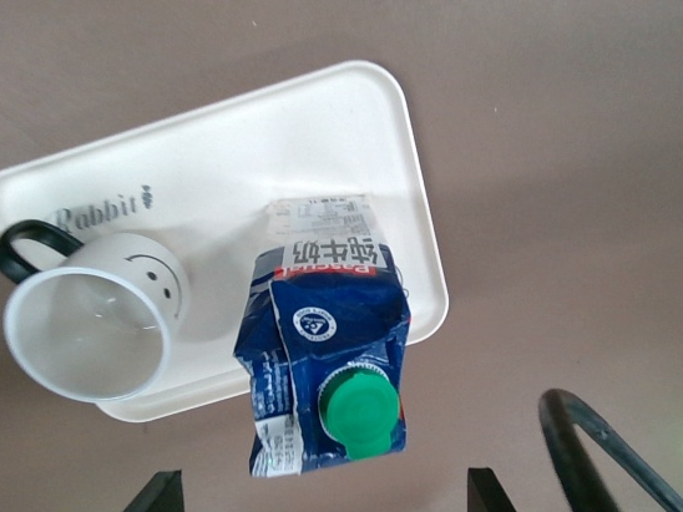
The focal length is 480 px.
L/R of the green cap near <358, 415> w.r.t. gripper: right
